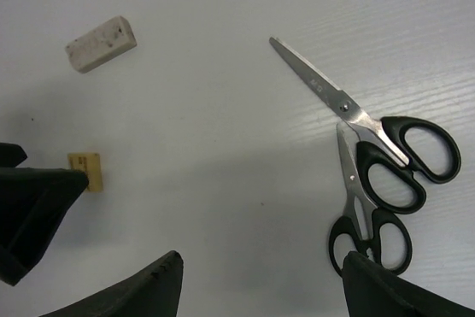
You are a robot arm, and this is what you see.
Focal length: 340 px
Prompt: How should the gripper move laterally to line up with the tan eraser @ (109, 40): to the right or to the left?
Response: left

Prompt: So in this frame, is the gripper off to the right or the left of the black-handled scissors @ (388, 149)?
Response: left

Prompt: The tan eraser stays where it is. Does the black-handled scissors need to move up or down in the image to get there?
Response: up

